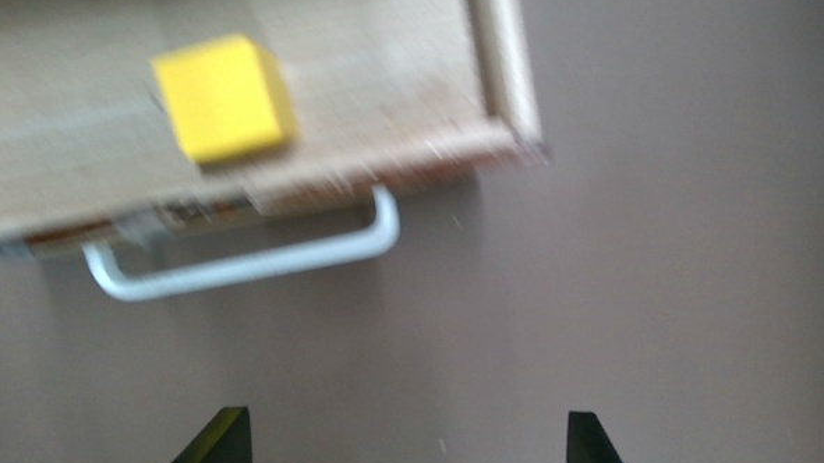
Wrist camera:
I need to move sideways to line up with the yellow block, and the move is ten centimetres to the left.
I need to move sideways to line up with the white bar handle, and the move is four centimetres to the left.
